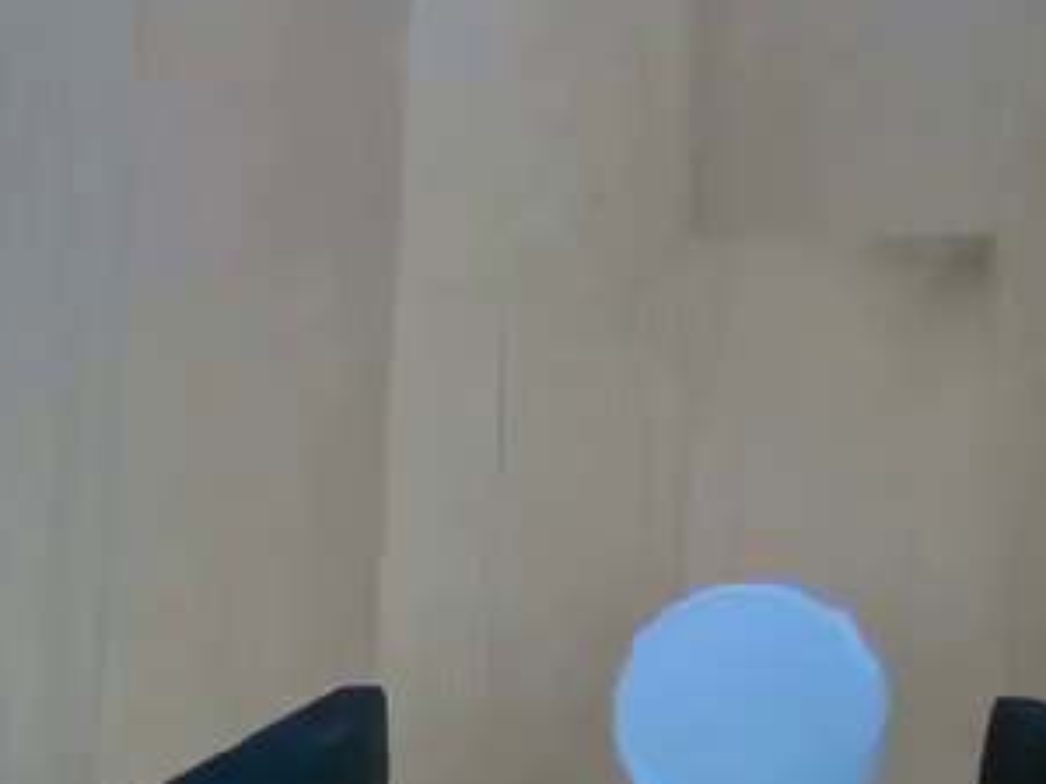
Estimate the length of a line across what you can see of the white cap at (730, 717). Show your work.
Actual span ≈ 2.7 cm
Endpoints: (613, 717), (886, 717)
Apparent span = 886 − 613 = 273 px
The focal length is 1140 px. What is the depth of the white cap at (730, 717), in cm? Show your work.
Depth = focal length × actual span / apparent span = 1140 × 2.7 / 273 = 11.3 cm
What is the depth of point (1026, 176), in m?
0.174
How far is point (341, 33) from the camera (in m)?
0.189
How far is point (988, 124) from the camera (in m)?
0.176
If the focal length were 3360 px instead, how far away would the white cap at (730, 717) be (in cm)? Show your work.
Depth = focal length × actual span / apparent span = 3360 × 2.7 / 273 = 33.2 cm
